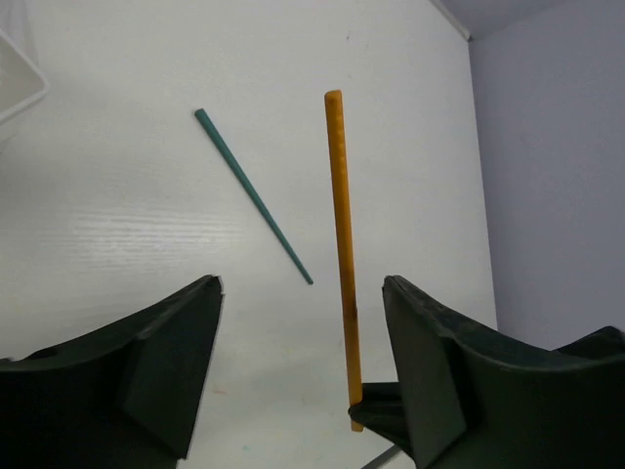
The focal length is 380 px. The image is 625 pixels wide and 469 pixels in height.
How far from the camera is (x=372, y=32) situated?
521mm

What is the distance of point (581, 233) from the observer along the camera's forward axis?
732mm

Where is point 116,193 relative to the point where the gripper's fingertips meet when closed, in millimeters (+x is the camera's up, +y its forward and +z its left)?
(47, 100, 125)

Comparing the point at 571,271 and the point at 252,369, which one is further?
the point at 571,271

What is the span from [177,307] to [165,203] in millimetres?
188

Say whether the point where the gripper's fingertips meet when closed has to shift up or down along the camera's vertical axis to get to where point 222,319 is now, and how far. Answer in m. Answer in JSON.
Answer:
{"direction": "down", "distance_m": 0.046}

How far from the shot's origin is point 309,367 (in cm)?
36.4

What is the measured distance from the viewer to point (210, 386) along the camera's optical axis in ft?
0.94

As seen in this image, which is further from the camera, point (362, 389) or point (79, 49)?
point (79, 49)

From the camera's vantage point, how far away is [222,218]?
309mm

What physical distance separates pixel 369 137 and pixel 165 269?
1.039 feet

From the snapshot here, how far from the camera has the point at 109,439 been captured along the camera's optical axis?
71mm

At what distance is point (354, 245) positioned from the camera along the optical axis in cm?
44.0

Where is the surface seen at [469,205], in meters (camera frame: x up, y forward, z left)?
(0.065, 0.720, -0.291)

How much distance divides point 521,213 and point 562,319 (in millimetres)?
227

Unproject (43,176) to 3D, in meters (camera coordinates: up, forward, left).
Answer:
(0.037, 0.220, 0.158)

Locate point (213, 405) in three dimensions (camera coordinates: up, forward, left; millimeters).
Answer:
(-124, 286, 77)

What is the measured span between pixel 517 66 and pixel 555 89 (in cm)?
9.8

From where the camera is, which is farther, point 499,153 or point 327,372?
point 499,153

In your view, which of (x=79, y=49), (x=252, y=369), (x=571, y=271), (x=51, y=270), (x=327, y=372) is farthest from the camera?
(x=571, y=271)

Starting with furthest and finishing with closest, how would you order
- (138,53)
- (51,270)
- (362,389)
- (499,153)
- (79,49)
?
(499,153) → (138,53) → (79,49) → (51,270) → (362,389)

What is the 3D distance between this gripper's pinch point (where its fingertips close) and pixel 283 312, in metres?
0.21

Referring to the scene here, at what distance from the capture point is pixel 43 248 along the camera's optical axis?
0.710ft

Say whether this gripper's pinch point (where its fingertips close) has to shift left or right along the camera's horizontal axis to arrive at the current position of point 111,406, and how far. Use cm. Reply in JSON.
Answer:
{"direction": "left", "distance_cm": 3.2}

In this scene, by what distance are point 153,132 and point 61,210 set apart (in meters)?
0.09

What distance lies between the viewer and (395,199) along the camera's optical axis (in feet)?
1.70

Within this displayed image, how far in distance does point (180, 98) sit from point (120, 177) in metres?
0.08
